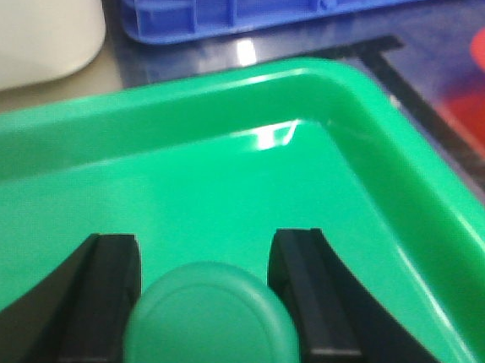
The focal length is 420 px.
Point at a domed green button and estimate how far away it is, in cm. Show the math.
Pixel: (206, 320)
Endpoints: (130, 318), (291, 318)
Size in pixels = 291 - 130 = 161 px
Real size ≈ 3.1 cm
Distance = focal length · real size / size in pixels = 420 · 3.1 / 161 = 8.1 cm
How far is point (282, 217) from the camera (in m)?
0.20
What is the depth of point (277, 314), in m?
0.08
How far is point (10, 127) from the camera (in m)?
0.21
